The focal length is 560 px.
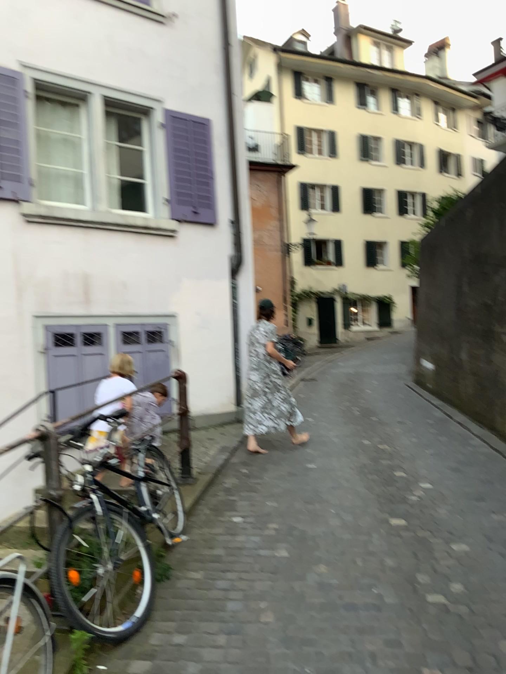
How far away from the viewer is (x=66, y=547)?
286 cm

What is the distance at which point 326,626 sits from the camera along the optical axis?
2.64m

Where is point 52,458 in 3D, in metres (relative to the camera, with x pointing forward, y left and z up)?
(2.73, 0.98, -0.60)

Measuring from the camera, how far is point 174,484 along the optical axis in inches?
155

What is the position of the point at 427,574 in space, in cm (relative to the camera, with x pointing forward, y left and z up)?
(312, -96, -133)

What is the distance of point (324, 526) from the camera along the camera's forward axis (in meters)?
3.80

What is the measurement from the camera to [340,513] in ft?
13.2

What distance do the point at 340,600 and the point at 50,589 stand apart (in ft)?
4.66

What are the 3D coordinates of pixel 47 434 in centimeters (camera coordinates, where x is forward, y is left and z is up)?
(276, 102, -49)

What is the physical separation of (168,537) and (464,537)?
1.90 metres

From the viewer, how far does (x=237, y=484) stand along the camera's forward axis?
186 inches

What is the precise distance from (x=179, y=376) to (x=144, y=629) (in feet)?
7.81

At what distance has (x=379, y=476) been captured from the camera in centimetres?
478

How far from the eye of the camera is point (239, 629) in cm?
264

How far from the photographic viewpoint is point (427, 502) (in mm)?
4172
